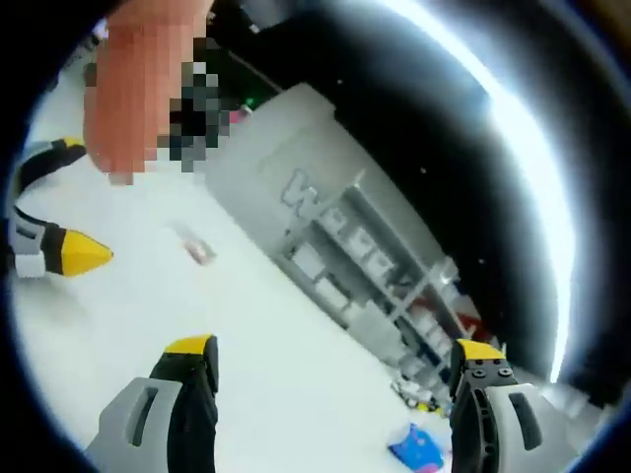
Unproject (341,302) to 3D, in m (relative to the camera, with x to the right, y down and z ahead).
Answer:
(0.149, 0.705, 2.592)

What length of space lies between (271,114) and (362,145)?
1383mm

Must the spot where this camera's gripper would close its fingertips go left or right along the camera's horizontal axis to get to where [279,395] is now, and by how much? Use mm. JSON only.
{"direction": "left", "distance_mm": 80}

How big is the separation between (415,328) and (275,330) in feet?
8.712

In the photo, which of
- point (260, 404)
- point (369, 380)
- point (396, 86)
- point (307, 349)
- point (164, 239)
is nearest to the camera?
point (260, 404)

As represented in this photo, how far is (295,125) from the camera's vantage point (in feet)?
7.998

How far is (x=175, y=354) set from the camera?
0.238 ft

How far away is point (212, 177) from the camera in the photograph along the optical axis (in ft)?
7.447

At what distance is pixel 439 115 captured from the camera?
4.987 ft

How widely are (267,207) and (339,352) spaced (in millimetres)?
2278

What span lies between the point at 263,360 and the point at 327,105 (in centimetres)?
312.5

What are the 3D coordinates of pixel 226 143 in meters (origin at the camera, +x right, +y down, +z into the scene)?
(-1.361, -1.358, 2.263)

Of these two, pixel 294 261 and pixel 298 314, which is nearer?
pixel 298 314

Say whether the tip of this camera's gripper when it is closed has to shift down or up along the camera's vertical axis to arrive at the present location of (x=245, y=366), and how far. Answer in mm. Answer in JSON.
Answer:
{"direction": "down", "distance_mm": 105}

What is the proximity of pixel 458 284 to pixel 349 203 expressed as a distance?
8.315 ft

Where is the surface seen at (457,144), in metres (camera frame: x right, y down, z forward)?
(1.265, -1.012, 1.605)

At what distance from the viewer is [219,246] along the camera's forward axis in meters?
0.504

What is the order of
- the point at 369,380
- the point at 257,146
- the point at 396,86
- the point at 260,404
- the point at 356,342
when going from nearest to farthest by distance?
the point at 260,404
the point at 369,380
the point at 356,342
the point at 396,86
the point at 257,146

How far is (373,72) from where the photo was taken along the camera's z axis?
5.277 ft

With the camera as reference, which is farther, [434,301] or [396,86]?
[434,301]

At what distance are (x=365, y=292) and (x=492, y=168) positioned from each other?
7.657 feet

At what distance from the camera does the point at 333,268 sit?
2.886 metres

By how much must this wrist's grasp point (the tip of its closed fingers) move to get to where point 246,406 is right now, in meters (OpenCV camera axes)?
(-0.102, 0.119, 0.038)

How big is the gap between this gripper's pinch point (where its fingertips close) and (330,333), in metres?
0.737

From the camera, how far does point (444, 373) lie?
3.210 metres

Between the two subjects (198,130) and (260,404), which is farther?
(198,130)

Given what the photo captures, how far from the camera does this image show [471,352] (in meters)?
0.082
